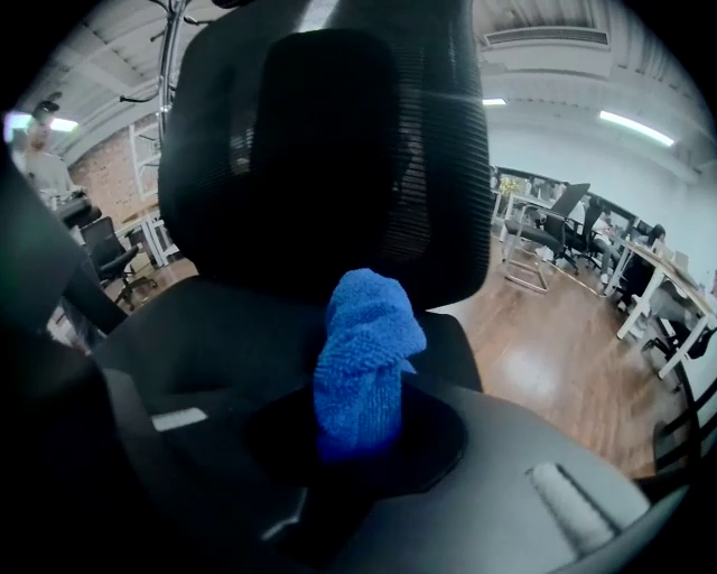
Query: how far is the spot at pixel x=483, y=307 from the spot at pixel x=357, y=386 in real life
Roughly is fine.
Result: approx. 47 inches
Query: Distance between the spot at pixel x=454, y=329 and the spot at pixel x=428, y=329 please
Roughly is fine.
Result: approx. 1 inch
Query: Does the spot at pixel x=512, y=296 or the spot at pixel x=484, y=371 sit farther from the camera?
Result: the spot at pixel x=512, y=296
Query: Which is nearer to us in this shot, the spot at pixel x=483, y=307 or the spot at pixel x=428, y=329?
Result: the spot at pixel x=428, y=329
Query: Can you tell if the spot at pixel x=341, y=391 is more than 2 inches away from the camera?
Result: yep
Query: Depth check: which is nearer the camera, the spot at pixel x=454, y=329 or the spot at pixel x=357, y=386?
Result: the spot at pixel x=357, y=386
Query: If you measured straight from the spot at pixel x=512, y=296 to the spot at pixel x=484, y=371 with a ruler, what would you get? Roughly is fine.
Result: approx. 32 inches
